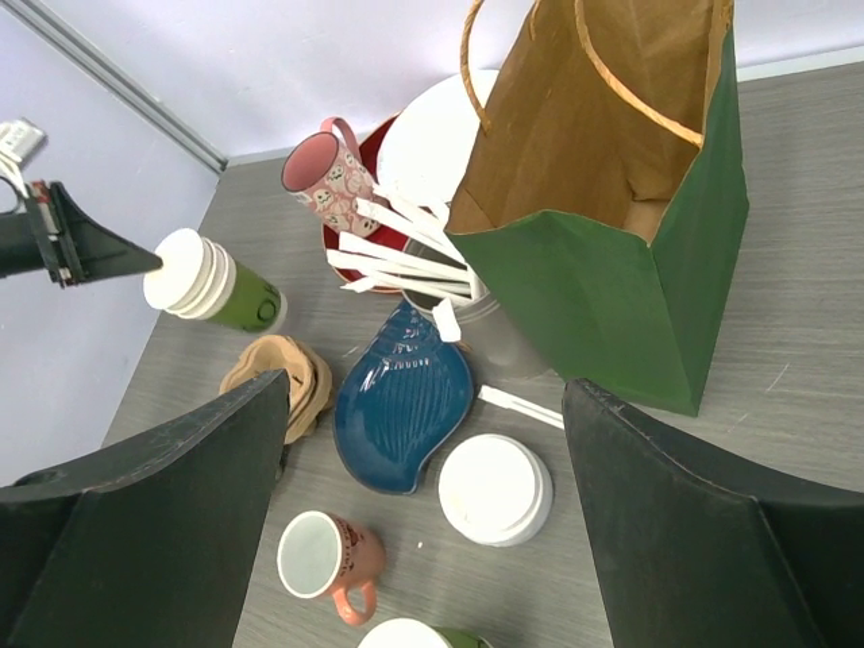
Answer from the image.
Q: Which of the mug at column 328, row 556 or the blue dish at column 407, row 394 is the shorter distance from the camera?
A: mug
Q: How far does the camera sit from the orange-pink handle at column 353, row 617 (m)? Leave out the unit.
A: 0.43
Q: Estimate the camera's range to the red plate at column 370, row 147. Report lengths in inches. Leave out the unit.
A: 30
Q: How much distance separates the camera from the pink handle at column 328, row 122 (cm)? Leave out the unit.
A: 65
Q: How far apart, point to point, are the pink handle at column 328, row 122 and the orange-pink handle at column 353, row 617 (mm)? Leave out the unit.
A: 544
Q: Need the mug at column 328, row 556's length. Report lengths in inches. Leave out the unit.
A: 4
